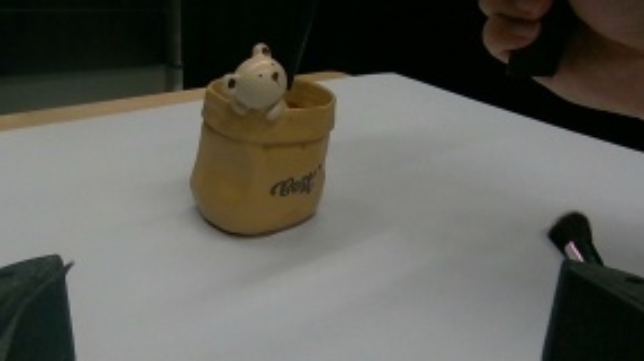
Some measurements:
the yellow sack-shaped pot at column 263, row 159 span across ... 7.3 cm
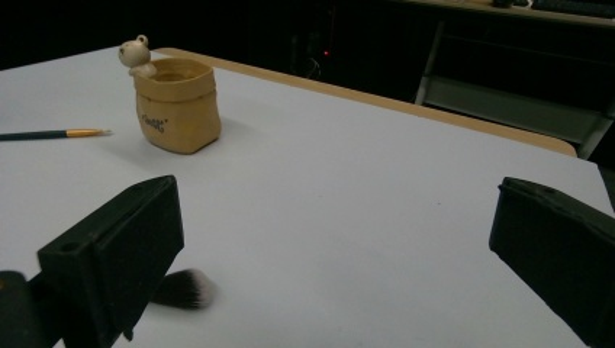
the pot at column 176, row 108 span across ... 7.9 cm
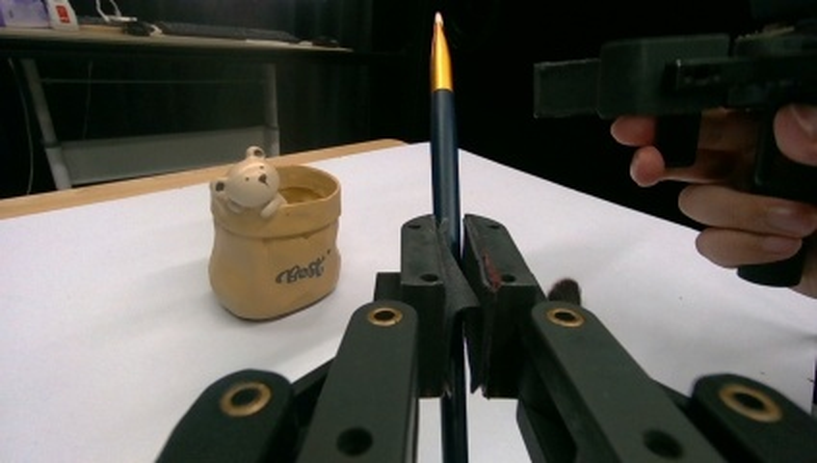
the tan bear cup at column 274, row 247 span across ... 7.2 cm
